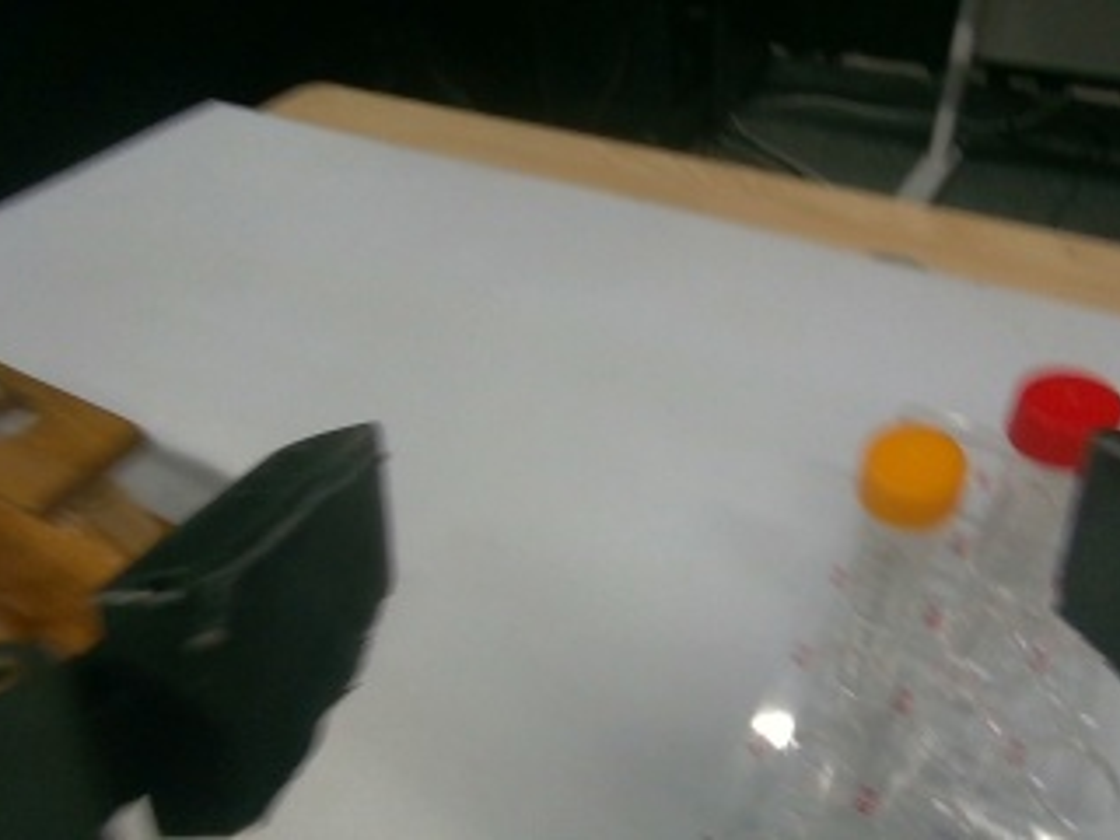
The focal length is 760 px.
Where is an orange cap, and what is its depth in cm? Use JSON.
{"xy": [911, 481], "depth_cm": 15.0}
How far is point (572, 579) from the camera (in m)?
0.279
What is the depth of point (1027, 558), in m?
0.185
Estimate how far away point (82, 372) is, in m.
0.382
